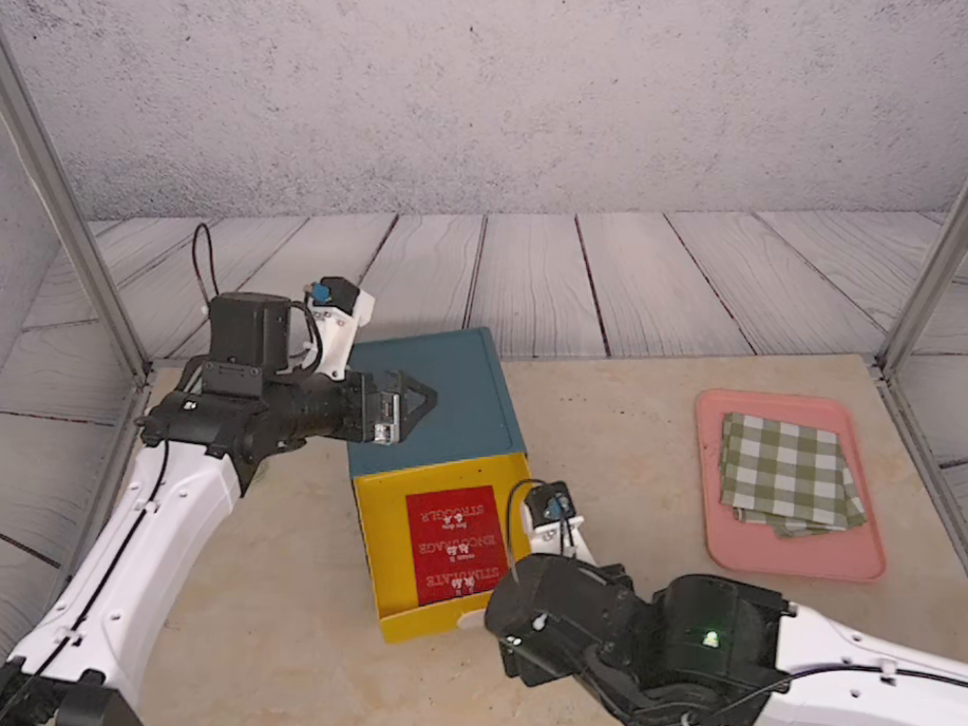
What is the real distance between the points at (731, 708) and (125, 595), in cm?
35.8
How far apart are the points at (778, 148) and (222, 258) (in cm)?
76.6
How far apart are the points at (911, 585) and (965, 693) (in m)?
0.64
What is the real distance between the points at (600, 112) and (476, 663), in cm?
67.6
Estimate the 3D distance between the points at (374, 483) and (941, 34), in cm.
81.5
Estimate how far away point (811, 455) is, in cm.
109.6
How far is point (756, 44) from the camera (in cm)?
90.8
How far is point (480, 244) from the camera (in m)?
1.12
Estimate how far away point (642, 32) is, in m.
0.90
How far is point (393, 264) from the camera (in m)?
1.15
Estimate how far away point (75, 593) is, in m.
0.47
